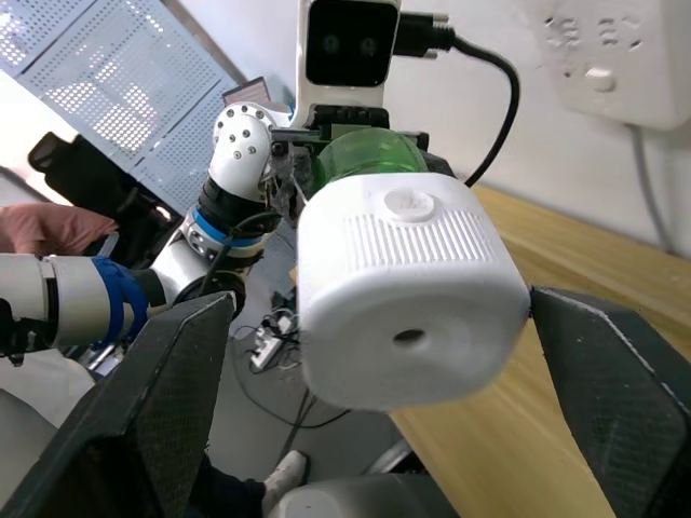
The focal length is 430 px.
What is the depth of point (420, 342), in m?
0.102
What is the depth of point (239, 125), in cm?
30.2
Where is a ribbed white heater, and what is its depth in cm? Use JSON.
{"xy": [414, 297], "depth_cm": 8.8}
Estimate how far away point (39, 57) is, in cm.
106.0
